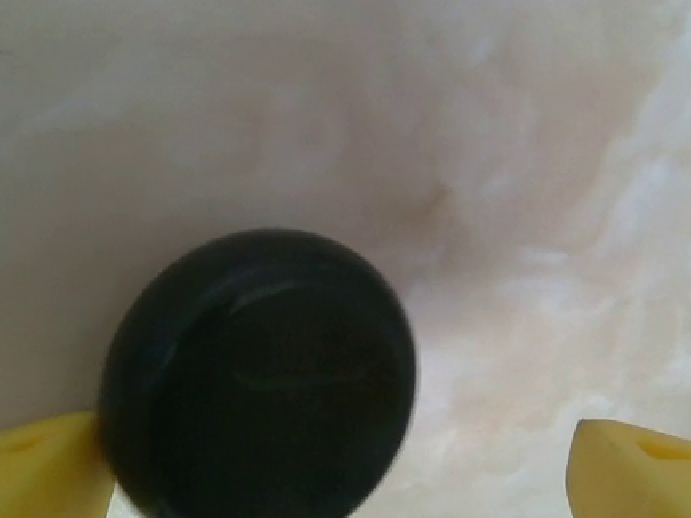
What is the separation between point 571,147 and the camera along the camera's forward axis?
135 mm

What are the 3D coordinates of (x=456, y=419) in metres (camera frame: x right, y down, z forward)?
(0.023, 0.033, 0.131)

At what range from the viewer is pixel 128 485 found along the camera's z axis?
87mm

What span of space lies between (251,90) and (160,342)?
43mm

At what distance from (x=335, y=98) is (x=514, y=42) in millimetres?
42

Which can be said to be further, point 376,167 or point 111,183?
point 376,167

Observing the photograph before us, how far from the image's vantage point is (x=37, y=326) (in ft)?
0.299

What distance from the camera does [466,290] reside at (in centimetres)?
12.7

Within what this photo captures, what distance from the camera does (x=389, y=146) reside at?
11.4cm

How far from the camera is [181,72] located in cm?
9.4

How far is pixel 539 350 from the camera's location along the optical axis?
140mm

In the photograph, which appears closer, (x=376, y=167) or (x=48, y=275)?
(x=48, y=275)

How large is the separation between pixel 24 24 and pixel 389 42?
59 mm

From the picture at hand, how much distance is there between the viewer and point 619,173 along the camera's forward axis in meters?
0.143

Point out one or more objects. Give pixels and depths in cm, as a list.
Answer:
- black case [255, 389]: 8.9 cm

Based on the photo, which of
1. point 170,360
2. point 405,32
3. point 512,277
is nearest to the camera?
point 170,360

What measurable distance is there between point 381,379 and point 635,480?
3.8 centimetres

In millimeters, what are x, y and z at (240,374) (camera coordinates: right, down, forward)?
(-15, 16, 88)
